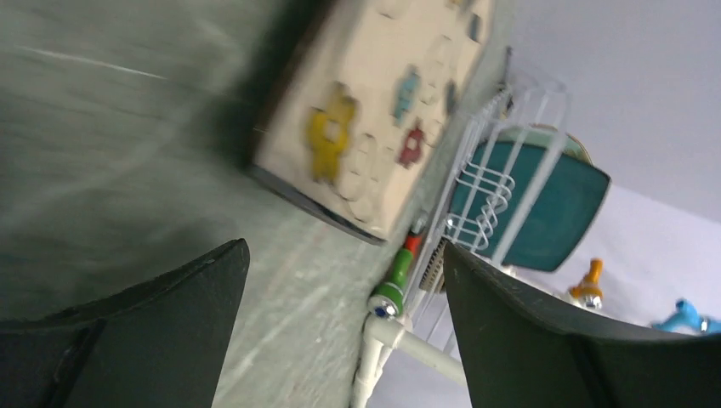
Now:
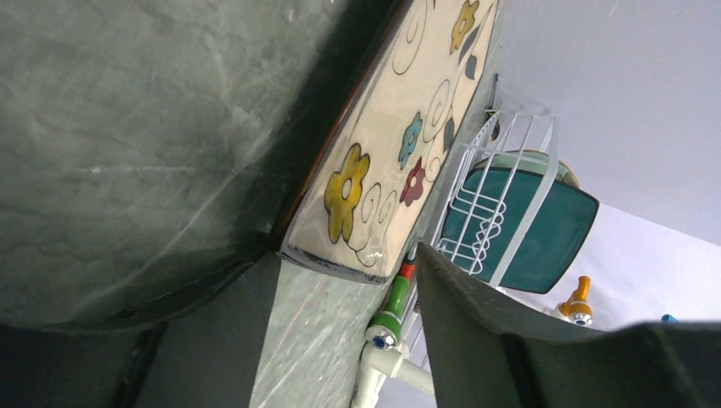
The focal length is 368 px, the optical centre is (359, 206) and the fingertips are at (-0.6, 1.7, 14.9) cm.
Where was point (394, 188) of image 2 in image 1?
[388, 145]
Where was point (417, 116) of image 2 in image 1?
[412, 70]
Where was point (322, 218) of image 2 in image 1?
[301, 151]
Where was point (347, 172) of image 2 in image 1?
[330, 112]
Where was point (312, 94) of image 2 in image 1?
[290, 24]
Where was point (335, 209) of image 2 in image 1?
[317, 148]
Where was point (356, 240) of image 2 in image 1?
[346, 189]
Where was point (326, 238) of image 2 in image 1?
[307, 173]
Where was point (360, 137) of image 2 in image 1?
[345, 76]
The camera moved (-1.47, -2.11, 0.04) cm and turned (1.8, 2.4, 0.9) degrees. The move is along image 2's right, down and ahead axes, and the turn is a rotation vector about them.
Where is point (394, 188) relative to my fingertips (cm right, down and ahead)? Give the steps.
Match in image 1: (388, 145)
Lens distortion: small
With the camera's turn undone = (388, 145) rotated by (-1.8, -2.4, -0.9) degrees = (372, 157)
Disparity in y = 157 − 188 = -31 px
Pixels from centre = 157 − 206 = -49 px
Depth = (focal length × move down − pixels from centre × move ahead) / disparity = (368 × (-2.11) − (-49) × 0.04) / (-31) = (-776.48 − (-1.96)) / (-31) = -774.52 / (-31) = 25.0 cm
Right of the camera = (x − centre x) × depth / focal length = (394 − 359) × 25.0 / 368 = 2.4 cm
Down from the camera = (y − centre y) × depth / focal length = (188 − 206) × 25.0 / 368 = -1.2 cm
From the fingertips = (right, down, depth) − fingertips = (2.4, -1.2, 25.0) − (-0.6, 1.7, 14.9) = (3.0, -2.9, 10.1) cm
Between the fingers? no
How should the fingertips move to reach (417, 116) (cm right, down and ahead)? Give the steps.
Match in image 1: (412, 70)
Lens distortion: small
With the camera's turn undone = (412, 70) rotated by (-1.8, -2.4, -0.9) degrees = (394, 83)
Disparity in y = 83 − 116 = -33 px
Pixels from centre = 83 − 206 = -123 px
Depth = (focal length × move down − pixels from centre × move ahead) / disparity = (368 × (-2.11) − (-123) × 0.04) / (-33) = (-776.48 − (-4.92)) / (-33) = -771.56 / (-33) = 23.4 cm
Right of the camera = (x − centre x) × depth / focal length = (417 − 359) × 23.4 / 368 = 3.7 cm
Down from the camera = (y − centre y) × depth / focal length = (116 − 206) × 23.4 / 368 = -5.7 cm
From the fingertips = (right, down, depth) − fingertips = (3.7, -5.7, 23.4) − (-0.6, 1.7, 14.9) = (4.3, -7.4, 8.5) cm
Between the fingers? no
